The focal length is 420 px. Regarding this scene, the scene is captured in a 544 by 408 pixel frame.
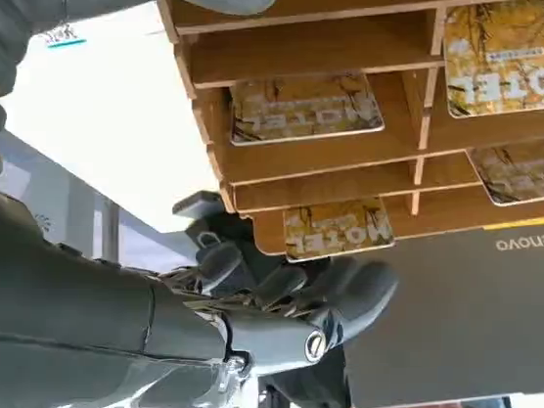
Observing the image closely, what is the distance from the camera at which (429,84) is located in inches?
7.04

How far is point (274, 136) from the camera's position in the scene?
0.499 feet

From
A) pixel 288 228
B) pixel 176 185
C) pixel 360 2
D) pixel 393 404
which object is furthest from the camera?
pixel 176 185

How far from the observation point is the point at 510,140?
0.665 ft

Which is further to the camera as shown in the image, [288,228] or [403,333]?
[403,333]

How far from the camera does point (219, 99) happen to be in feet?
0.683

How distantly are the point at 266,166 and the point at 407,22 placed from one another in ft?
0.310

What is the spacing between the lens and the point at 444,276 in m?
0.366

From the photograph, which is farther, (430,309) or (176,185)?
(176,185)

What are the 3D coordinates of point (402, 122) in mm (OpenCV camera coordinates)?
(68, -42, 217)

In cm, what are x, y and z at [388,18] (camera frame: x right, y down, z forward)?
(5.0, -8.0, 17.7)

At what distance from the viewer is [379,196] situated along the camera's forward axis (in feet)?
0.756

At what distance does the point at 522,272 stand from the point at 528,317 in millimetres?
39

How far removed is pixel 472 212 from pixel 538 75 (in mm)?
103

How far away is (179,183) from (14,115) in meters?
0.211

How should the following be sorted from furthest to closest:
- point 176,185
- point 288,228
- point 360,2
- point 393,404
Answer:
1. point 176,185
2. point 393,404
3. point 288,228
4. point 360,2

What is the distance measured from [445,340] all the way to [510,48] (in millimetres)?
253

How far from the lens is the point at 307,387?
64.7 centimetres

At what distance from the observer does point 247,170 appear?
0.726 feet

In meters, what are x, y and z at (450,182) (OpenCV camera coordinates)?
(0.097, -0.012, 0.226)

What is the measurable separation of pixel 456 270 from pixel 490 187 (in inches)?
7.86

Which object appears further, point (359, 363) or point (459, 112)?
point (359, 363)

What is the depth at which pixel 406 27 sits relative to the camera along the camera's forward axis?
17.4 centimetres
